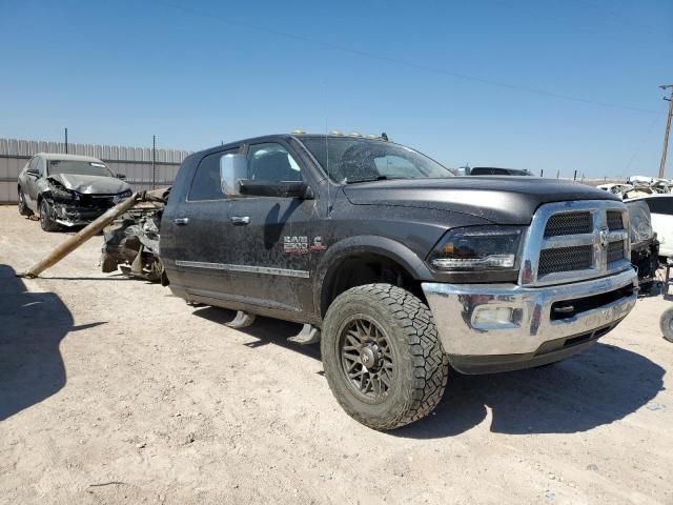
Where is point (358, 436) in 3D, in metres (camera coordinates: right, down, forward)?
(0.13, 1.10, 3.09)

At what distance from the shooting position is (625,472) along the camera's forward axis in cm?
271

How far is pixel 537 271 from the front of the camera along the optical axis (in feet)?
9.08

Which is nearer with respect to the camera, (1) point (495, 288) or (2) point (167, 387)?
(1) point (495, 288)

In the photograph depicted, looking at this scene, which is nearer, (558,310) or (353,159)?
(558,310)

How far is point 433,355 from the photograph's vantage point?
2875 mm

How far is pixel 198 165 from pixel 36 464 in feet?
10.3

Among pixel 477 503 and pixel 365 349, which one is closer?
pixel 477 503

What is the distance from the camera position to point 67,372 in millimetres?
3971

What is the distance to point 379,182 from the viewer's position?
356 centimetres

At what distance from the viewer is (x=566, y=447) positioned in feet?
9.75

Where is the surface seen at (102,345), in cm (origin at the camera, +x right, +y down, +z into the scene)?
(-210, 84, 464)

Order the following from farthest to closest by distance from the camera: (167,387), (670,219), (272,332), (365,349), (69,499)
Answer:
(670,219) > (272,332) > (167,387) > (365,349) > (69,499)

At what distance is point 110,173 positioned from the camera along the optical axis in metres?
13.4

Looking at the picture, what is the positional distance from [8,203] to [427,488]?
1968cm

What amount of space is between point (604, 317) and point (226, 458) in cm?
233

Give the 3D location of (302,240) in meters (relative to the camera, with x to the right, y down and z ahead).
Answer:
(-0.24, -0.09, 3.64)

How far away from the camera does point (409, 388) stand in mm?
2838

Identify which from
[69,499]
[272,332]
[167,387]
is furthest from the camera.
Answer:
[272,332]

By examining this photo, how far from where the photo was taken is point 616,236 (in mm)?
3311

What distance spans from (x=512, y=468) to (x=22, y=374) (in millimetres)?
3505

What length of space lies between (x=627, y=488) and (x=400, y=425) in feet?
3.84

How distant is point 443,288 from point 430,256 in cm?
19
